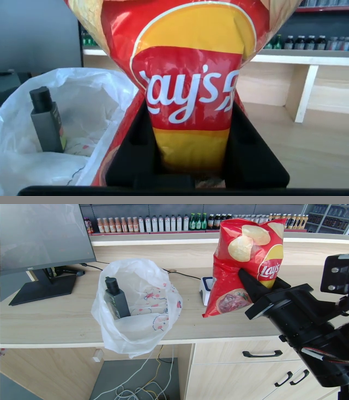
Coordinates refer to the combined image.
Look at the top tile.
Along its longest axis, how long is the bottle located at (47, 123) in mm? Number only.
138
Please tell me whether the bottle located at (47, 123) or the chips bag located at (190, 103) is farther from the camera.
bottle
